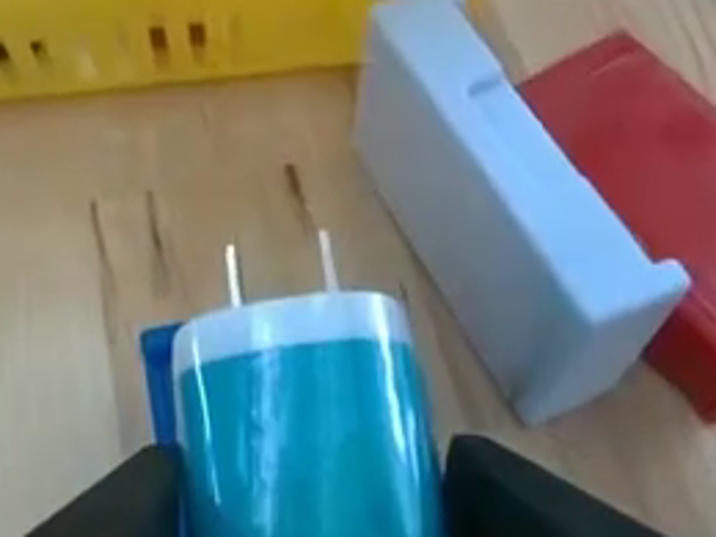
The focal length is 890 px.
How far from the camera would you say pixel (609, 111) is? Report lengths in mm. Digits only.
Answer: 156
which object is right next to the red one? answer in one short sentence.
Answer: the pale blue-white block is next to the red one.
I want to know how far the teal plug adapter at (301, 461) is from the camera. Report lengths in mm. Digits only.
Answer: 95
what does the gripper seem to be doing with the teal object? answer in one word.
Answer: holding
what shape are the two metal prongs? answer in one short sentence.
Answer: they're thin and straight.
